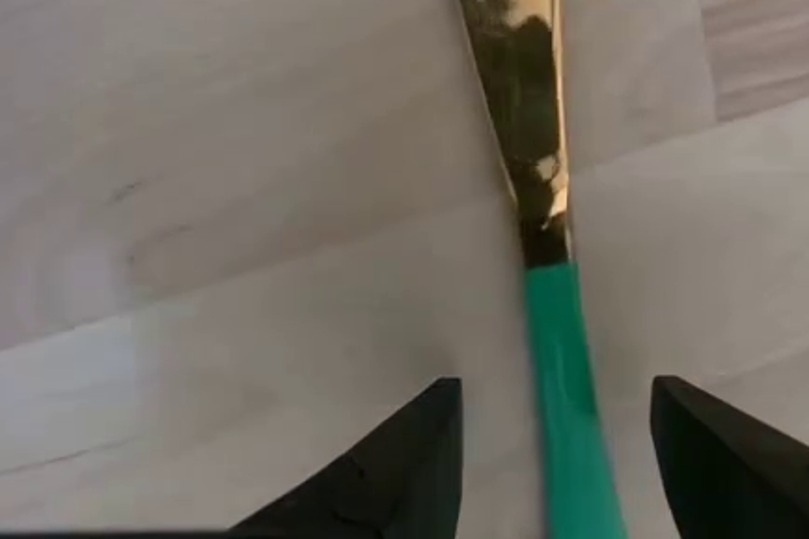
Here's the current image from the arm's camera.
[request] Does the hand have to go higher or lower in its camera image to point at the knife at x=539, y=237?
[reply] Up
